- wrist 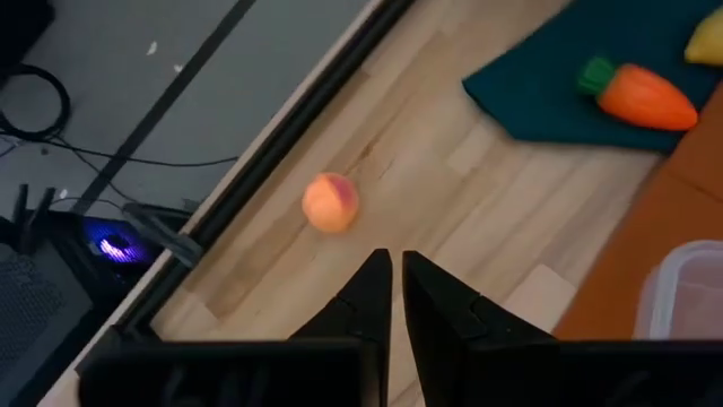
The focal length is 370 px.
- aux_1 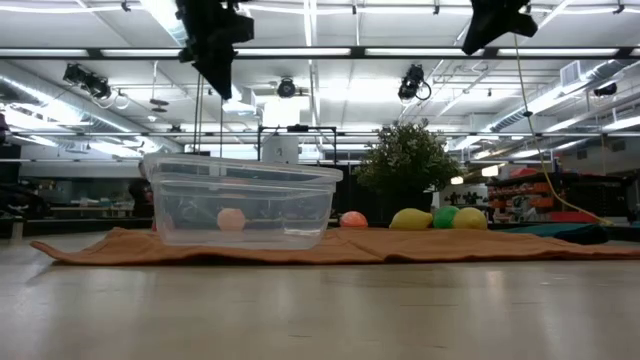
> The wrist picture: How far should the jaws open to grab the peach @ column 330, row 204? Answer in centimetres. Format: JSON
{"value_cm": 5.0}
